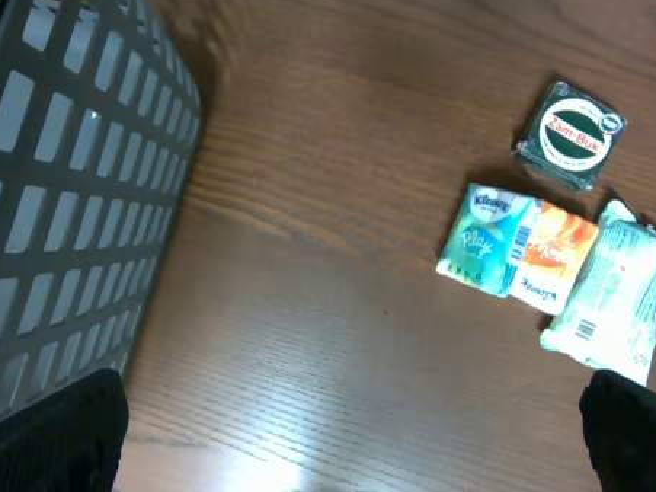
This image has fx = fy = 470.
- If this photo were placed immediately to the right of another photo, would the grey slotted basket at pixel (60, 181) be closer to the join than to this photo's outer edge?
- yes
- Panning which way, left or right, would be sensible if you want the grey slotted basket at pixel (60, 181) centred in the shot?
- left
